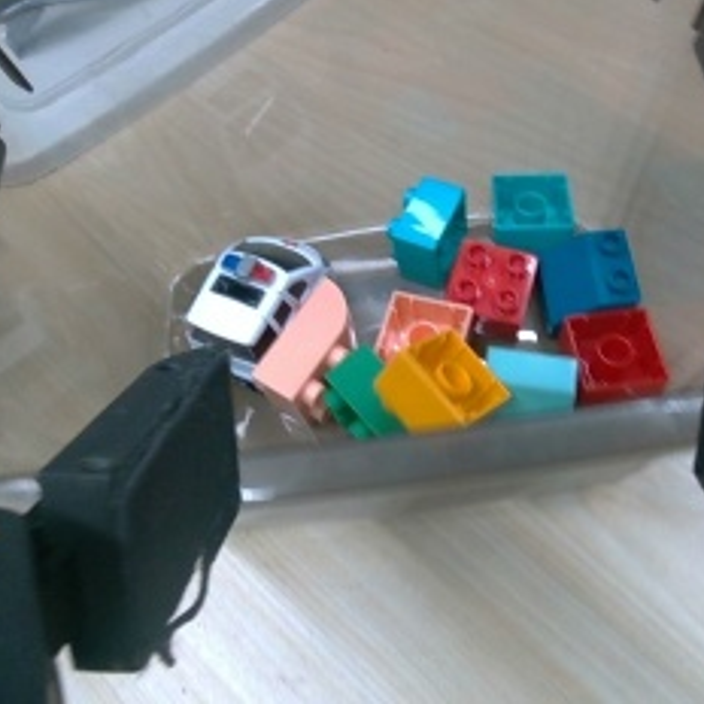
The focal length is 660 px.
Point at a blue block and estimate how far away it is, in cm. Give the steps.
Position in the image: (587, 265)
Endpoints: (544, 292), (633, 261)
Span in pixels = √((633 − 544)² + (292 − 261)²) = 94 px
Real span ≈ 3.5 cm
Depth = focal length × real span / span in pixels = 660 × 3.5 / 94 = 24.6 cm
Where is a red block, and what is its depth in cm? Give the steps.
Position in the image: (493, 277)
Endpoints: (477, 332), (501, 247)
Span in pixels = √((501 − 477)² + (332 − 247)²) = 88 px
Real span ≈ 3.5 cm
Depth = focal length × real span / span in pixels = 660 × 3.5 / 88 = 26.2 cm
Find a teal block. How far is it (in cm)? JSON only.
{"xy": [535, 377], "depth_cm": 23.5}
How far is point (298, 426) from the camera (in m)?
0.264
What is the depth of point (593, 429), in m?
0.126
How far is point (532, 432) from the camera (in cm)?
12.6
